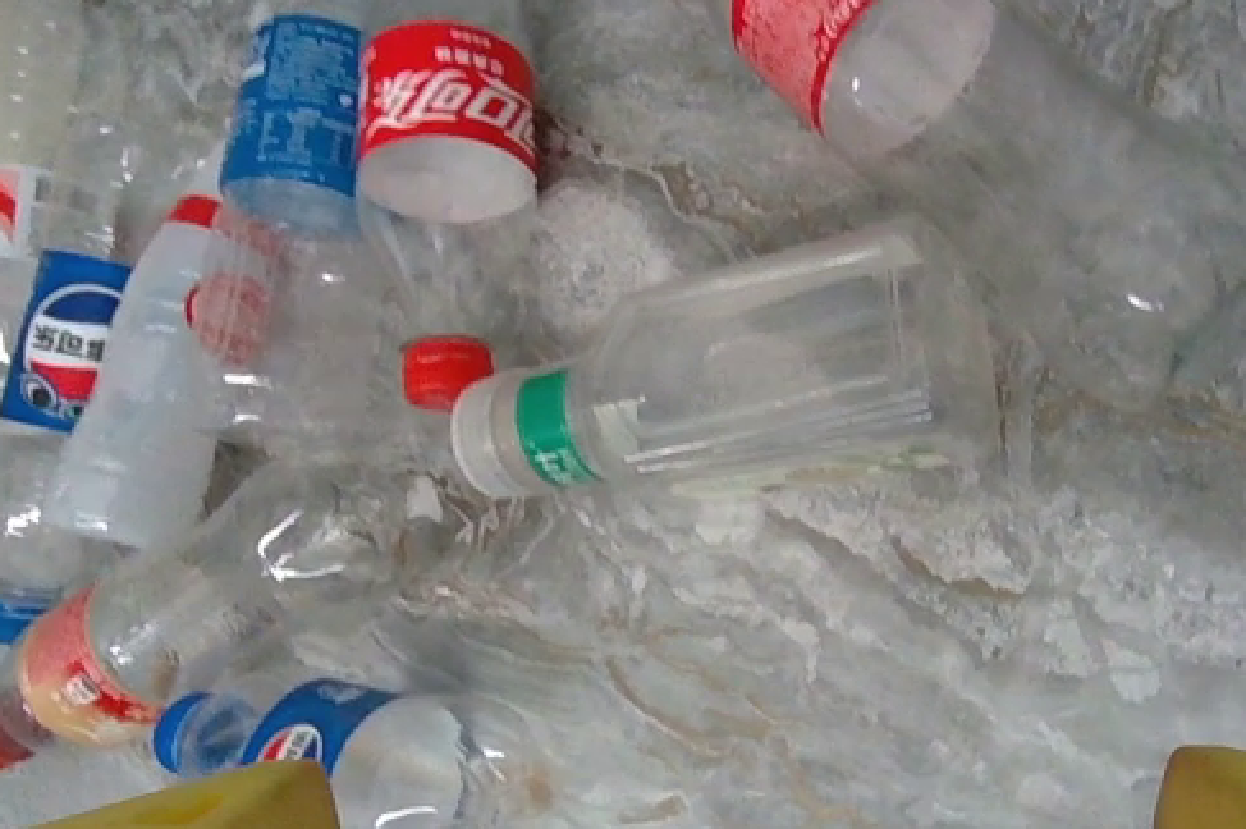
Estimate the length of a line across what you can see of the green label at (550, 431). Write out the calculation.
Real size ≈ 3.4 cm
Edge pixels: (534, 376), (566, 484)
Apparent size = √((566 - 534)² + (484 - 376)²) = 113 px
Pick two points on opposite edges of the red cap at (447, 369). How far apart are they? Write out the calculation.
Real size ≈ 2.4 cm
Edge pixels: (447, 336), (447, 408)
Apparent size = 408 - 336 = 72 px
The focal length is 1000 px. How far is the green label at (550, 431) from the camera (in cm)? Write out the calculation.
Distance = focal length × real size / apparent size = 1000 × 3.4 / 113 = 30.1 cm
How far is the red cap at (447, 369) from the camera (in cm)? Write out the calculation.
Distance = focal length × real size / apparent size = 1000 × 2.4 / 72 = 33.3 cm
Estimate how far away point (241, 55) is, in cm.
49.8
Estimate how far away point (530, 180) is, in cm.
36.0
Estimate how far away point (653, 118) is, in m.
0.361
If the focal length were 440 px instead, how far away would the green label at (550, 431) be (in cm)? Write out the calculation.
Distance = focal length × real size / apparent size = 440 × 3.4 / 113 = 13.2 cm
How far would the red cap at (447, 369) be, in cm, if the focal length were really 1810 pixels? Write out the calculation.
Distance = focal length × real size / apparent size = 1810 × 2.4 / 72 = 60.3 cm
